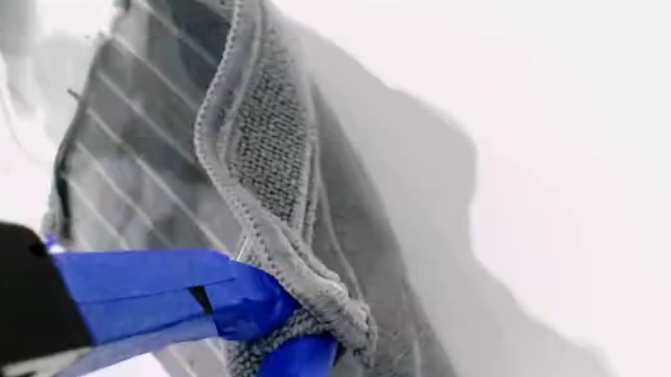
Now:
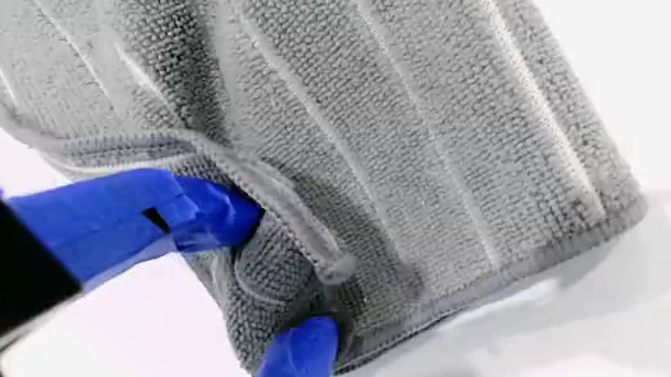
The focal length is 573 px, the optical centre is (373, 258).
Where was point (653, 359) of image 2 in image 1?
out of view
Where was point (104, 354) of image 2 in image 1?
out of view
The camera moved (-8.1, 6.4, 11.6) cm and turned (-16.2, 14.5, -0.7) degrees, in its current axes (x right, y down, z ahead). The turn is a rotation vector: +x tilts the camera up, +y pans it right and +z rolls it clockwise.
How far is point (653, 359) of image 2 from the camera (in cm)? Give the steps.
In image 1: out of view, so can't triangulate
Depth ≈ 14.9 cm
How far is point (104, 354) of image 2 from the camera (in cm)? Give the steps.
In image 1: out of view, so can't triangulate
Depth ≈ 20.6 cm
